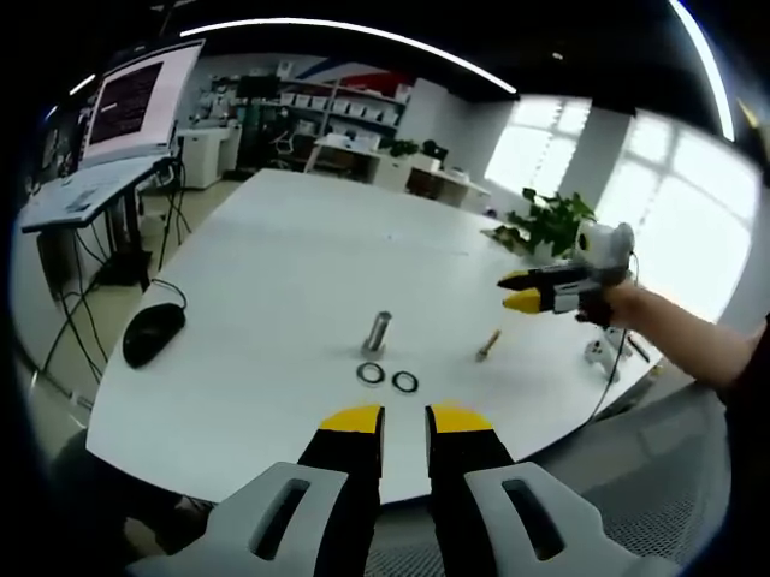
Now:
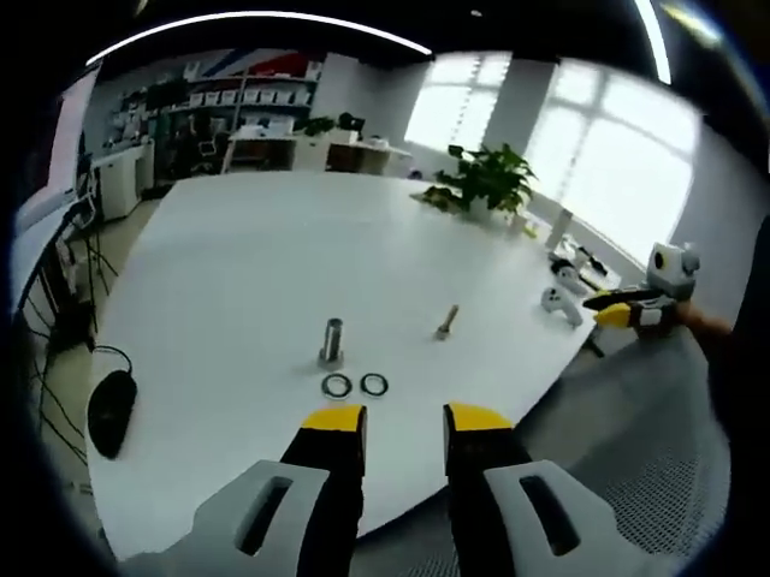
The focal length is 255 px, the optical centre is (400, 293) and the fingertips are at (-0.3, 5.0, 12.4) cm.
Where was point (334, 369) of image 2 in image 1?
[373, 359]
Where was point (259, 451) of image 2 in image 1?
[283, 417]
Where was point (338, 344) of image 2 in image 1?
[382, 337]
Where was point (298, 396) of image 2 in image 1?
[333, 375]
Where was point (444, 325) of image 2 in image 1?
[484, 347]
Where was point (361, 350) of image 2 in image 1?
[402, 349]
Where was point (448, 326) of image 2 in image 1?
[487, 349]
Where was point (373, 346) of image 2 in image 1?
[414, 349]
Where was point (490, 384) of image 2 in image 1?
[514, 411]
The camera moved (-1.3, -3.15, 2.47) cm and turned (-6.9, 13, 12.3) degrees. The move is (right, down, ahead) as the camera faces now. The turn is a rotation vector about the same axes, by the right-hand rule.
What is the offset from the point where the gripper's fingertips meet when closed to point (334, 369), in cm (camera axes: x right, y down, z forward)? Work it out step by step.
Same point in image 1: (373, 359)
Lens distortion: too large to triangulate
Depth ~ 29.3 cm
Right of the camera ~ -8.1 cm
Down from the camera ~ 9.3 cm
From the fingertips = (right, down, depth) - fingertips = (-8.1, 9.3, 29.3) - (-0.3, 5.0, 12.4) = (-7.8, 4.3, 16.9) cm
If I closed now, would that point be between the fingertips? no
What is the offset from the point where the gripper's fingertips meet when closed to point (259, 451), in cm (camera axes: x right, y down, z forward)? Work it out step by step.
Same point in image 1: (283, 417)
Lens distortion: too large to triangulate
Depth ~ 18.4 cm
Right of the camera ~ -13.8 cm
Down from the camera ~ 15.4 cm
From the fingertips = (right, down, depth) - fingertips = (-13.8, 15.4, 18.4) - (-0.3, 5.0, 12.4) = (-13.5, 10.4, 6.0) cm
If I closed now, would that point be between the fingertips? no
